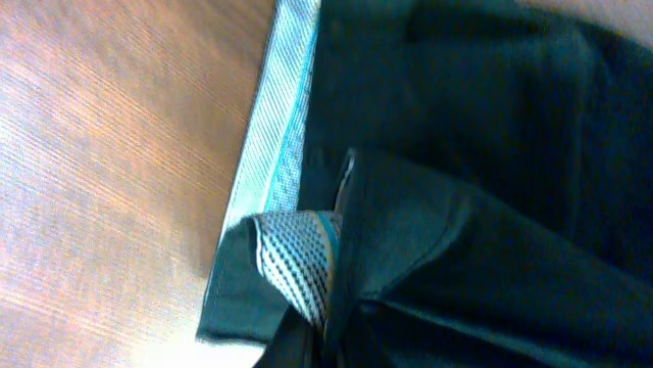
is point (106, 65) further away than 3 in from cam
Yes.
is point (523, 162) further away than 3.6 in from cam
Yes.
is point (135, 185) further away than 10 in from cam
No.
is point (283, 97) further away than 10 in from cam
No.
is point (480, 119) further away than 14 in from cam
No.
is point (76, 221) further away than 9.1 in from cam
No.
